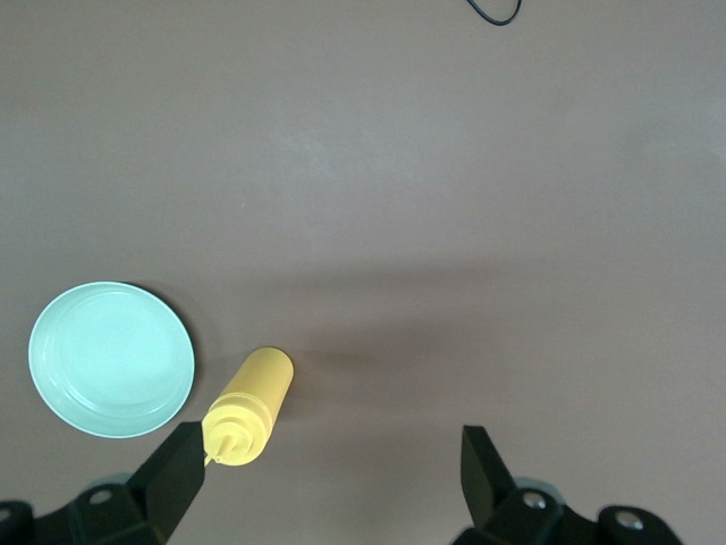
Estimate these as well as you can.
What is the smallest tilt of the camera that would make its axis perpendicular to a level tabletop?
8°
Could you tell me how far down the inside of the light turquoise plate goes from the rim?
18 millimetres
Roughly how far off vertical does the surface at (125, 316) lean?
88°
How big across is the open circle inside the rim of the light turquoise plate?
186 millimetres
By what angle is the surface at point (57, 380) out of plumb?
60°
